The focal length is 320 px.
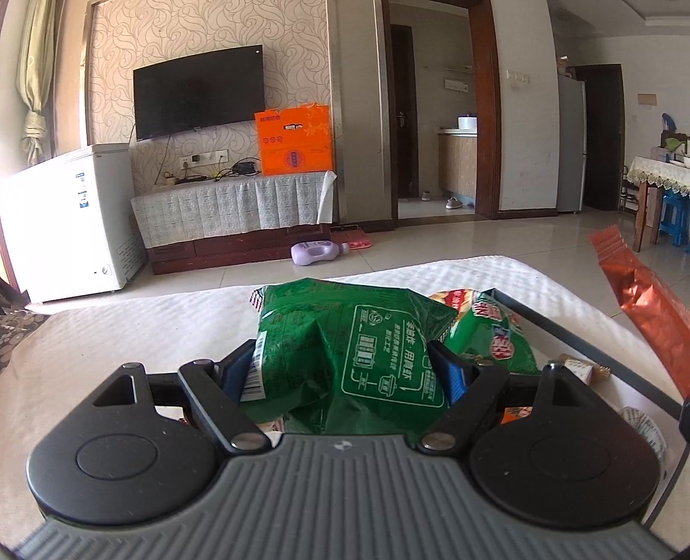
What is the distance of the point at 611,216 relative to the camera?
9.268 feet

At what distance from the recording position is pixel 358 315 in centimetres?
12.3

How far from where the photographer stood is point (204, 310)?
0.437 metres

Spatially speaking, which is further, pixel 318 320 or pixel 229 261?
pixel 229 261

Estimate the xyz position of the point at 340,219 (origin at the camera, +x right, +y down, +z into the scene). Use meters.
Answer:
(-0.030, -0.362, 2.319)

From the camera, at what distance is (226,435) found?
0.063 metres

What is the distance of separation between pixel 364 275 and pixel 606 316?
1.285 ft

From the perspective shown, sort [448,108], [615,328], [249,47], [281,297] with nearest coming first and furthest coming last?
[281,297]
[615,328]
[249,47]
[448,108]

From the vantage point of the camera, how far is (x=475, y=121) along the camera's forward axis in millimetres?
2791

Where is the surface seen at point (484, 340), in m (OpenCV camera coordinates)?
(0.117, 0.060, 0.247)

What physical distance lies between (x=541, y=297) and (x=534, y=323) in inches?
5.29

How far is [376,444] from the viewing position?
6.2 cm

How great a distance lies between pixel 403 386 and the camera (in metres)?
0.107

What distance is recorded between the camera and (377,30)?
184.8 centimetres

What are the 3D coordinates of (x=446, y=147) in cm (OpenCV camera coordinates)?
(116.7, -139.7, 337.6)

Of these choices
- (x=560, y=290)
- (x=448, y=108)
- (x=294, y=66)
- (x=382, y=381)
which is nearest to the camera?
(x=382, y=381)

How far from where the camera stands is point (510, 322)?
11.02 inches

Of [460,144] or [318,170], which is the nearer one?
[318,170]

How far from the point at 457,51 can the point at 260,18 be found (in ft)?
8.549

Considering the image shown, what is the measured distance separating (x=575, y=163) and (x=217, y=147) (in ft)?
11.259

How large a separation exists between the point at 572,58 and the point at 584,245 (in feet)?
11.366

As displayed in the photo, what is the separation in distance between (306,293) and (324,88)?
2.249 metres

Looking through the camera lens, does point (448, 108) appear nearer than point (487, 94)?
No
